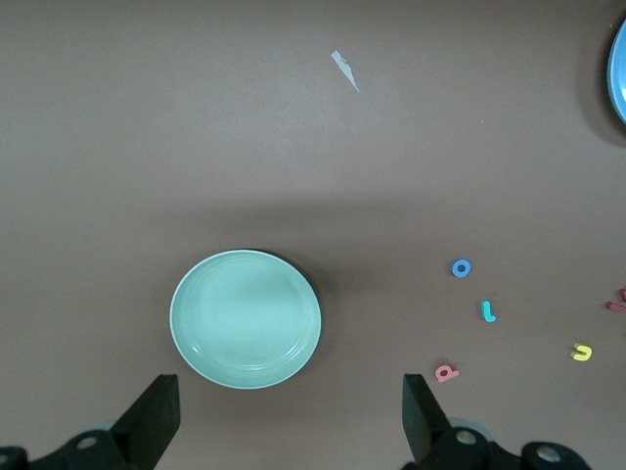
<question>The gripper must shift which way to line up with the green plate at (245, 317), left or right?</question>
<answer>left</answer>
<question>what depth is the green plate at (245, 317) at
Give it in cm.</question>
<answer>about 51.5 centimetres</answer>
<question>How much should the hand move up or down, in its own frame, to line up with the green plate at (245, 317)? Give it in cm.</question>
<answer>down: 7.5 centimetres</answer>
